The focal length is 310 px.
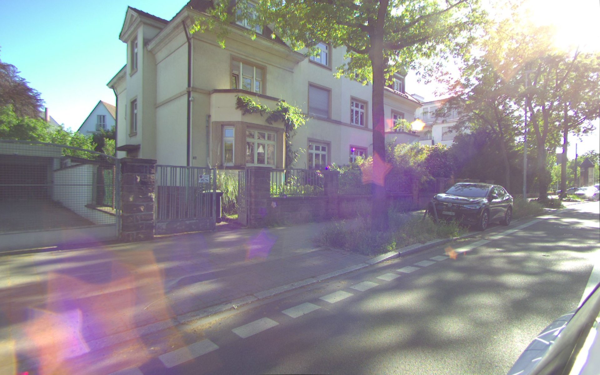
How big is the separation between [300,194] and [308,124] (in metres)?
7.25

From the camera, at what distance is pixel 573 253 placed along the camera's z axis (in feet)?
22.9

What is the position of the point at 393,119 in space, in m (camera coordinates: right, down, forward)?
(7.72, -4.92, 24.57)

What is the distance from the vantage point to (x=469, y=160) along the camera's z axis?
26.4 metres

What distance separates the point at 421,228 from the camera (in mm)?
8626

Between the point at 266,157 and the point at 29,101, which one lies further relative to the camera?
the point at 29,101

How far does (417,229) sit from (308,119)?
1084 centimetres

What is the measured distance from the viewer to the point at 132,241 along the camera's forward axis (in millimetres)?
6898

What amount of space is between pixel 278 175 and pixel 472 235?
836cm

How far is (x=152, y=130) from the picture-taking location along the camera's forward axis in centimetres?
1612

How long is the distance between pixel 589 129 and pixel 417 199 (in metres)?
27.8

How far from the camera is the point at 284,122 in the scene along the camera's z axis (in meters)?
15.2

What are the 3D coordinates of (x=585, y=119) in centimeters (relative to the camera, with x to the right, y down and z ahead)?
(2935, -629, 3146)

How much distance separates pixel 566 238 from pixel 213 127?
41.9 ft

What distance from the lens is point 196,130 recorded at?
13.2 metres

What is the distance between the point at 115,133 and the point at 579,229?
25663 mm

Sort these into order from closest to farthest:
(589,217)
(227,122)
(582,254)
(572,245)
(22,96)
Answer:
1. (582,254)
2. (572,245)
3. (227,122)
4. (589,217)
5. (22,96)

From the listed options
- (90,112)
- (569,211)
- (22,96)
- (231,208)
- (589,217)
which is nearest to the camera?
(231,208)

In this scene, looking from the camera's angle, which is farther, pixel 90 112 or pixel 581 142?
pixel 90 112

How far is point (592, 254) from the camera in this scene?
22.4ft

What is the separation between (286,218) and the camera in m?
9.97

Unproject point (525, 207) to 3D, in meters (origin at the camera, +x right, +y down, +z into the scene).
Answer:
(11.34, 1.12, 15.36)

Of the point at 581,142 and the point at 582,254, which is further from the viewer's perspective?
the point at 581,142
